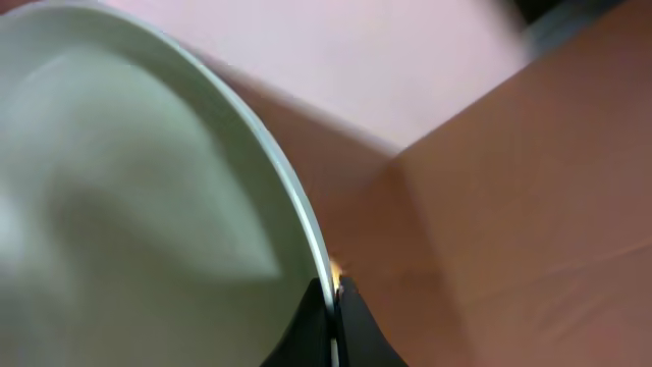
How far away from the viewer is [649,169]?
1.631ft

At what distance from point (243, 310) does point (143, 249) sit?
52 millimetres

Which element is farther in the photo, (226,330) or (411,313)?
(411,313)

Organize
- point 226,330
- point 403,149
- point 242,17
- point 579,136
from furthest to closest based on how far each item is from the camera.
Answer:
point 403,149 → point 579,136 → point 242,17 → point 226,330

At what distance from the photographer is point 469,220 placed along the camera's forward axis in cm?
67.6

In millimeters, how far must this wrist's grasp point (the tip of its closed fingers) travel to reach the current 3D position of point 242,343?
51

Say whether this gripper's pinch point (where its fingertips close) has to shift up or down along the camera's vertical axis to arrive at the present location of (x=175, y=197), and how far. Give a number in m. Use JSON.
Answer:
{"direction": "up", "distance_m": 0.029}

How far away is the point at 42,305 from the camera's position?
16.0cm

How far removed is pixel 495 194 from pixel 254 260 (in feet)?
2.136

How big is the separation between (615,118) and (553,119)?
9.2 cm

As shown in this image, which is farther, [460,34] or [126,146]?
[460,34]

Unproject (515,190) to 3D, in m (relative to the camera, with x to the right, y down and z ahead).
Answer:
(0.370, 0.015, 0.631)

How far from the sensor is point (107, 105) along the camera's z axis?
0.131m

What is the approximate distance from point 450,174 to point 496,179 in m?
0.102

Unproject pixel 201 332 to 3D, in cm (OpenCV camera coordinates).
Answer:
(-4.9, 6.1, 13.3)

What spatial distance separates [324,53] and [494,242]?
18.50 inches

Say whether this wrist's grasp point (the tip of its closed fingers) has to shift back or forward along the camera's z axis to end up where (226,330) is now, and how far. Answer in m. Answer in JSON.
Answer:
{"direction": "forward", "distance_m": 0.033}

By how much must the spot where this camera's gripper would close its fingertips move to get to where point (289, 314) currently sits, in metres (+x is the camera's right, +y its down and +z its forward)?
(-0.011, 0.011, 0.021)

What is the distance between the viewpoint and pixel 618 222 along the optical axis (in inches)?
19.79

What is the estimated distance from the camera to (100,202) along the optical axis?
0.141m

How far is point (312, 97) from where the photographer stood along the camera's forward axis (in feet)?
2.134

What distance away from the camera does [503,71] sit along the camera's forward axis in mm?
714

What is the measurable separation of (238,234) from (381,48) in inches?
21.84

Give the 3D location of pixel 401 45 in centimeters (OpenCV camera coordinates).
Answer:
(14.3, -24.8, 59.6)

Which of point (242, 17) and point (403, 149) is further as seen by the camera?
point (403, 149)

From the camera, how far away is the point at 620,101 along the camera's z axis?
55.8 centimetres

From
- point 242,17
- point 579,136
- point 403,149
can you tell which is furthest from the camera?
point 403,149
